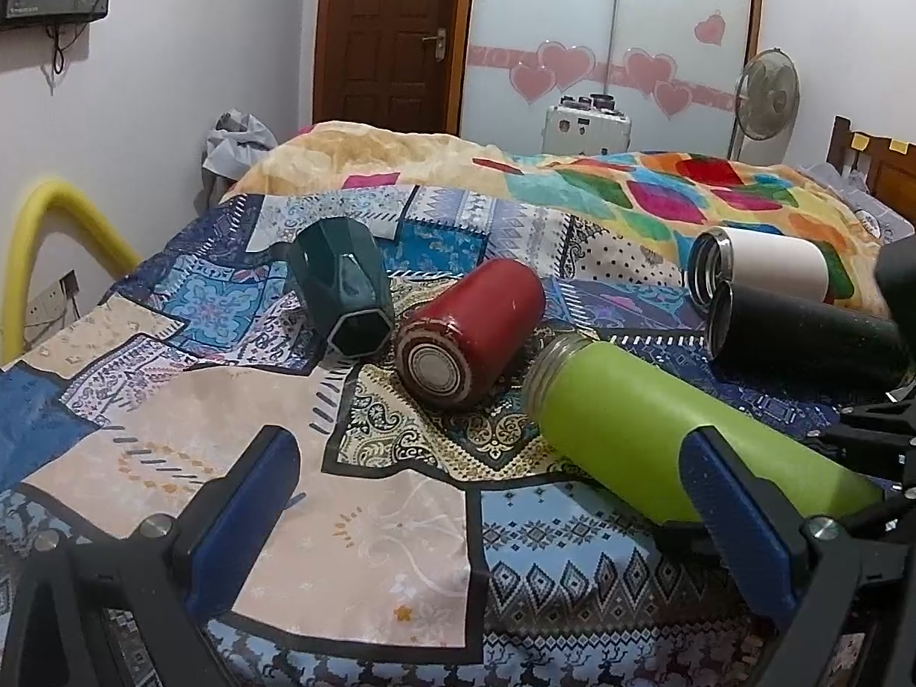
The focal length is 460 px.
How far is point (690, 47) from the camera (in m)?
1.889
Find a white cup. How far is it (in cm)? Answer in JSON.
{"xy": [764, 262], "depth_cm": 35.2}
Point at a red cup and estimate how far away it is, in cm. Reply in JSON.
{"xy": [471, 332], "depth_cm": 23.7}
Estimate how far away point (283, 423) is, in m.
0.226
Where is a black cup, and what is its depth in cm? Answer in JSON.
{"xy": [809, 336], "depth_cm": 27.3}
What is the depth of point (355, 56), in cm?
242.1
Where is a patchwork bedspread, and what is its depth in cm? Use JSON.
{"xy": [370, 534], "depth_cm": 17.3}
